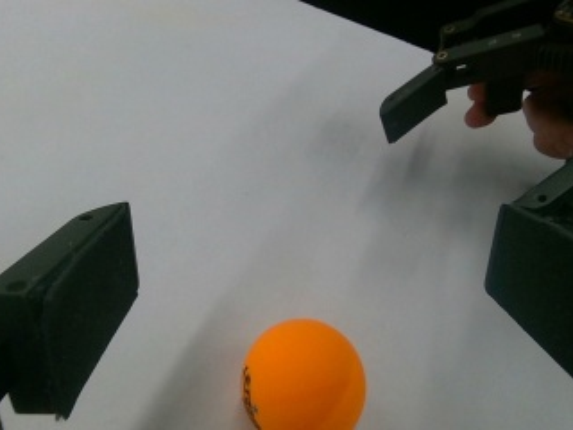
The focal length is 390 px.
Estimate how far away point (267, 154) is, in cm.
22.6
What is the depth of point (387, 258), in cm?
19.4
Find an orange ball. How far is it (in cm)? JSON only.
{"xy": [303, 377], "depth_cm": 11.0}
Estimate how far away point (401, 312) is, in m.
0.175
